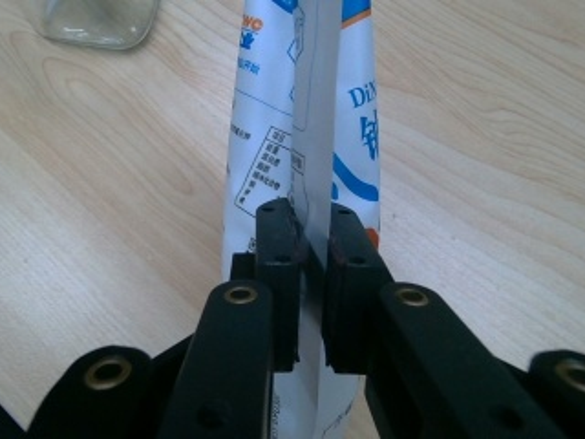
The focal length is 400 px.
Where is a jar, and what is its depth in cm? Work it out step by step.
Pixel: (99, 22)
Opposite edges: (33, 24), (150, 24)
Size in pixels = 150 - 33 = 117 px
True size ≈ 7.2 cm
Distance = focal length * true size / size in pixels = 400 * 7.2 / 117 = 24.6 cm
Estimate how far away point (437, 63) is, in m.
0.240
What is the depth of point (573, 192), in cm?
21.9
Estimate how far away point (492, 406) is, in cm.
4.8
